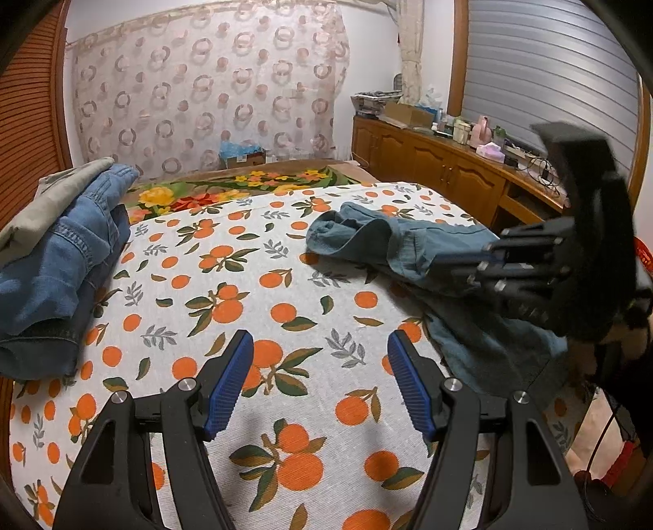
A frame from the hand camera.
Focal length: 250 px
Which of the spot at (290, 349) and the spot at (214, 101) is at the front, depth-wise?
Answer: the spot at (290, 349)
Camera-to-spot at (409, 162) range?
Answer: 1.6 metres
Where along the depth axis is the spot at (177, 157), counting from the camera?
Answer: 1.6 metres
